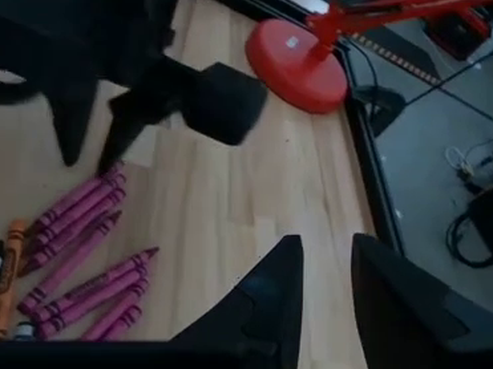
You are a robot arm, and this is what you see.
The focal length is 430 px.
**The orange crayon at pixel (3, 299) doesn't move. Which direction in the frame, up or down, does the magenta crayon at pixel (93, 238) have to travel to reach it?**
Down.

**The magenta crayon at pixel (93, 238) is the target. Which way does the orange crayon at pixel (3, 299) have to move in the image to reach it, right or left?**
Right.

